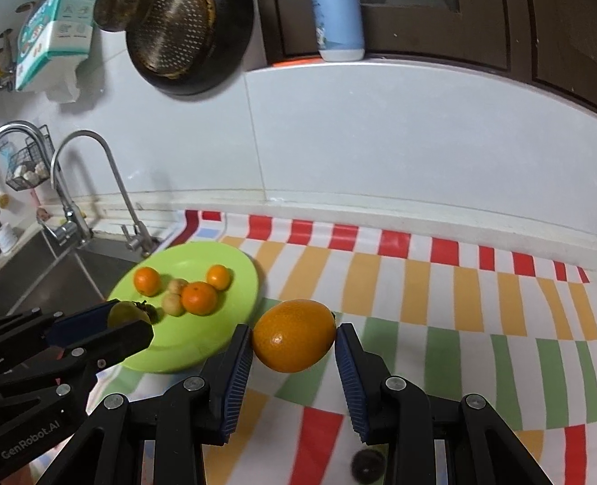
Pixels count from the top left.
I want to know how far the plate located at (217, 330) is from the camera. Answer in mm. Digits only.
278

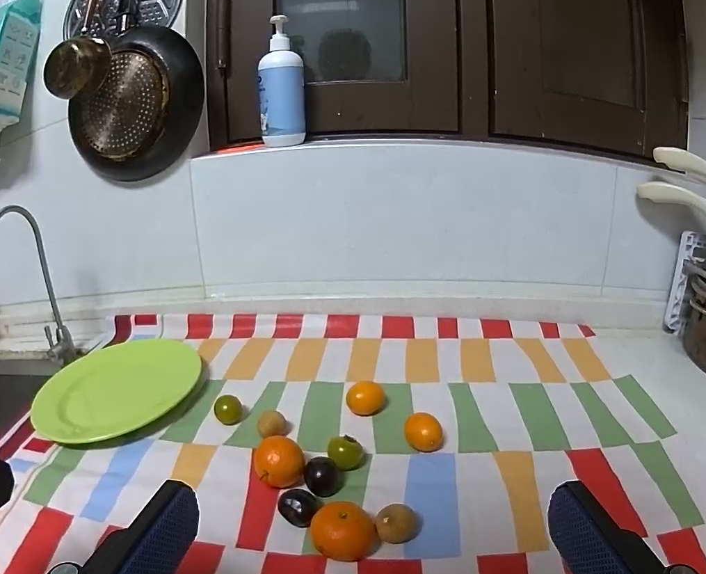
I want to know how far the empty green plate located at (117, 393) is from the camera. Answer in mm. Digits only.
434

